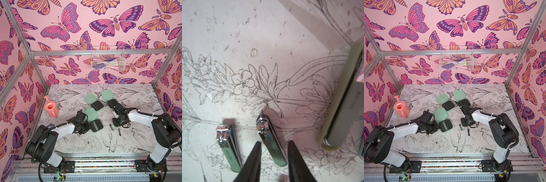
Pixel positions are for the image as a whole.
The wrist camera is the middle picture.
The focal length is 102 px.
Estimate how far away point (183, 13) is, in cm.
8.3
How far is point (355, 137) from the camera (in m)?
0.093
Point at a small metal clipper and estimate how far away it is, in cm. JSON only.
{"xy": [268, 137], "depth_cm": 8.9}
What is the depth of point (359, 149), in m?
0.094
